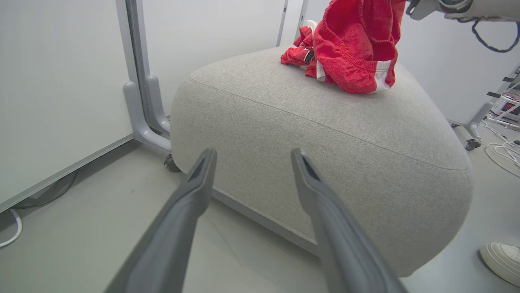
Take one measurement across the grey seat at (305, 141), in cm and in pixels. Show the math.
Physical span ≈ 51.7 cm
Edge pixels: (173, 102), (472, 192)
Span in pixels = √((472 - 173)² + (192 - 102)²) = 312 px
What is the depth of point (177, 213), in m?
0.069
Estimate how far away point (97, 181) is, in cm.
55.1
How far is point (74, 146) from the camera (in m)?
0.476
